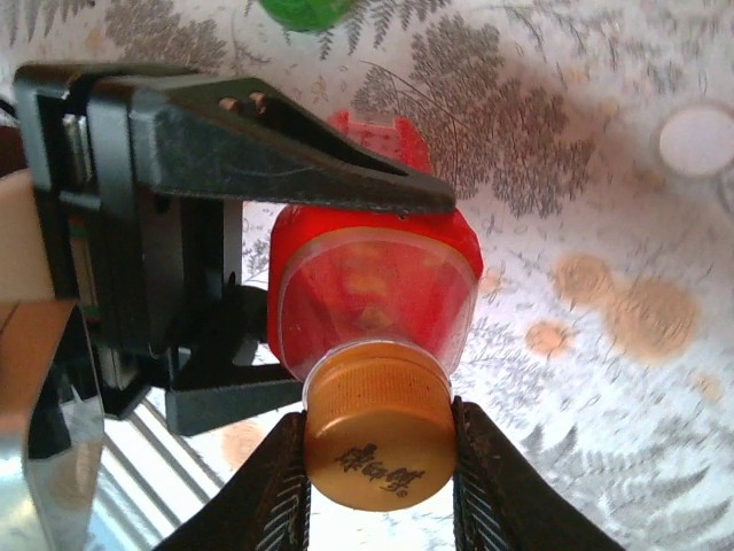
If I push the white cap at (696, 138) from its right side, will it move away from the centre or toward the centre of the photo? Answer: toward the centre
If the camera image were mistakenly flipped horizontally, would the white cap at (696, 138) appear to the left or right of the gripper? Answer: left
